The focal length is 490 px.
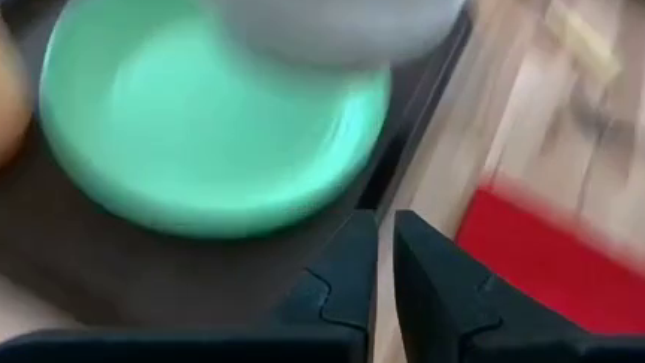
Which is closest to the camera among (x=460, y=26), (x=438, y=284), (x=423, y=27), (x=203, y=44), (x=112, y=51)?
(x=438, y=284)

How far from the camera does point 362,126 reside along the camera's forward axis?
37.8cm

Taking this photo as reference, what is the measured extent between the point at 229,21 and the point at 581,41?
43.5 centimetres

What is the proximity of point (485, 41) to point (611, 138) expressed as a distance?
0.519ft

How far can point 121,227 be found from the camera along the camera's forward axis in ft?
1.122

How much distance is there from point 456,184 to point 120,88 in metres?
0.282

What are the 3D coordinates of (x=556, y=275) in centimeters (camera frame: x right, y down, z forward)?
(18.6, 7.5, 37.9)

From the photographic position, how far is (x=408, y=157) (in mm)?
386

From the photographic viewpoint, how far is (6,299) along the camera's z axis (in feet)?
1.019

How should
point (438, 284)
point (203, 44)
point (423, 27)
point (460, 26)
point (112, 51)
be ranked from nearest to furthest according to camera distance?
point (438, 284)
point (423, 27)
point (112, 51)
point (203, 44)
point (460, 26)

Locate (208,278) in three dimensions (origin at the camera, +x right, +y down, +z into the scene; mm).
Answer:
(-77, 66, 337)

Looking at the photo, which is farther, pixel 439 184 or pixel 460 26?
pixel 460 26

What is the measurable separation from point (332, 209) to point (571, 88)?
11.68 inches

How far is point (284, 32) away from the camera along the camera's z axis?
0.230m

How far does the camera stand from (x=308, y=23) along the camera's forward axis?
0.735ft

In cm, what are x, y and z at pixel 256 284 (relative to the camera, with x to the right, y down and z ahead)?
(-4.5, 7.0, 34.0)

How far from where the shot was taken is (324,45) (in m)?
0.232

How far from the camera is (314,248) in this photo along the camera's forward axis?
35.8 centimetres

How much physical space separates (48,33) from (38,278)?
0.675 feet

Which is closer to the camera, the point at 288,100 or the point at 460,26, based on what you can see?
the point at 288,100

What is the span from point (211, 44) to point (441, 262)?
1.242 ft

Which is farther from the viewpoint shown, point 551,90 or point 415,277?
point 551,90

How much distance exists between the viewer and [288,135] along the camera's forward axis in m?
0.386
